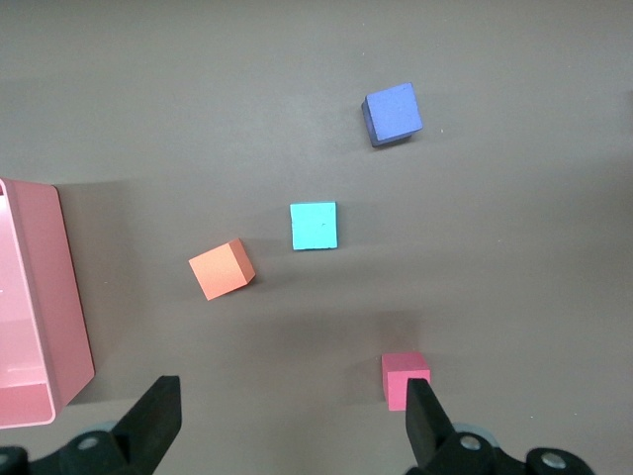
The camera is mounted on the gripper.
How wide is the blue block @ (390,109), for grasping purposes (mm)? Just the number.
66
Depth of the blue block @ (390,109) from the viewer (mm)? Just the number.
475
